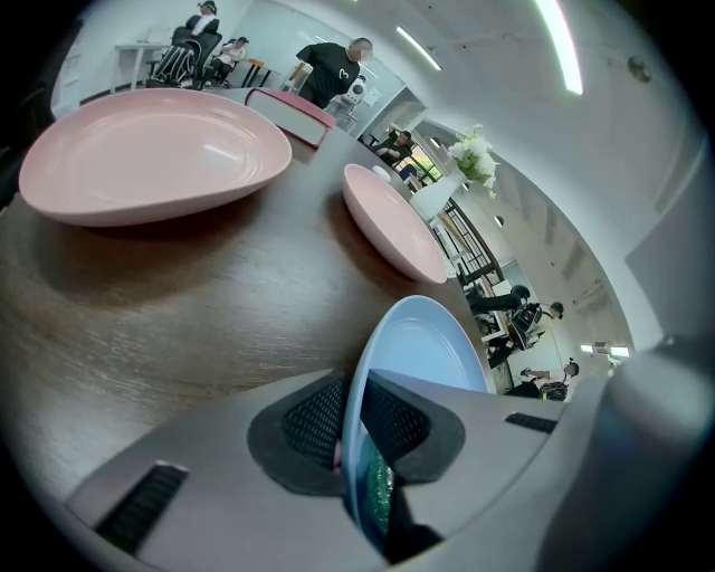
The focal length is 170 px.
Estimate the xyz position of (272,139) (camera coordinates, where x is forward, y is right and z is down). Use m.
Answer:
(0.148, -0.098, -0.177)

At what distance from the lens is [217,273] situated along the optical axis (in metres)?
0.087

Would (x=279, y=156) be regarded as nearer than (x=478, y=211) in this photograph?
Yes

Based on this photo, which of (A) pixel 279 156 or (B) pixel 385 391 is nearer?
(B) pixel 385 391

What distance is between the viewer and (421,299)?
0.158 meters

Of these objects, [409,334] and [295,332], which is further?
[409,334]

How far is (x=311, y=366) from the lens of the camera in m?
0.100

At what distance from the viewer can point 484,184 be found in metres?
0.369

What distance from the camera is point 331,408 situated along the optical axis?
0.087 metres

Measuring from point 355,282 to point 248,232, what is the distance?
104mm

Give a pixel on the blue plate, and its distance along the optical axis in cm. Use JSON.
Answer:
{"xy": [421, 350], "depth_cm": 16.3}

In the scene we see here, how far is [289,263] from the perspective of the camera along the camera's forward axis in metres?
0.126

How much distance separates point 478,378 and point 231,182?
1.163ft

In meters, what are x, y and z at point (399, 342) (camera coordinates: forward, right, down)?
(0.151, 0.041, 0.050)

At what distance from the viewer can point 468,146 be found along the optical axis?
0.315 metres

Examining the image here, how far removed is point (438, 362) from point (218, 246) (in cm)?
23.1

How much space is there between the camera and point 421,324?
0.574 feet

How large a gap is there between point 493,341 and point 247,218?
9.316 ft
